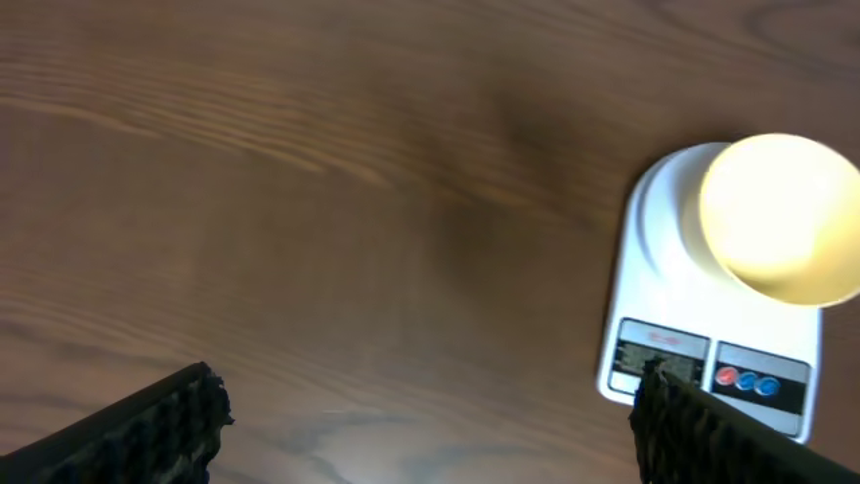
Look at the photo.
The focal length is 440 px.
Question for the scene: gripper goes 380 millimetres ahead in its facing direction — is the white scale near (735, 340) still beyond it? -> no
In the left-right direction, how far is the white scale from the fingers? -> 226 millimetres to the right
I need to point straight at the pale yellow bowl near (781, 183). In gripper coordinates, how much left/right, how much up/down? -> 255 millimetres to the right; 29 millimetres down
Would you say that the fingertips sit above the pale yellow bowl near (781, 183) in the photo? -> no
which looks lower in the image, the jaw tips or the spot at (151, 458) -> the spot at (151, 458)
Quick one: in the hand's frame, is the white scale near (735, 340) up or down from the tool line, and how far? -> 137 millimetres down
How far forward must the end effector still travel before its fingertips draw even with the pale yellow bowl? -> 233 millimetres
